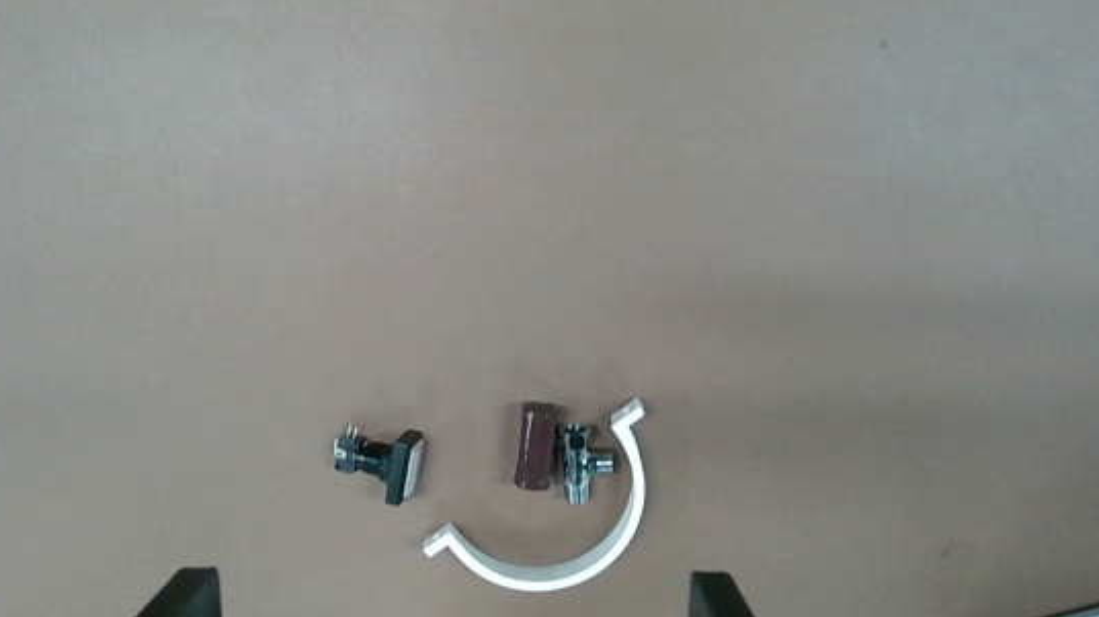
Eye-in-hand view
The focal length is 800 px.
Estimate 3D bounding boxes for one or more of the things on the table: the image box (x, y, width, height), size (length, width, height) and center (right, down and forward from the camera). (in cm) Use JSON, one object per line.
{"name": "metal valve fitting", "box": [560, 424, 55, 80], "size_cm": [5.4, 3.8, 1.8], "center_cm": [2.9, 11.5, 60.1]}

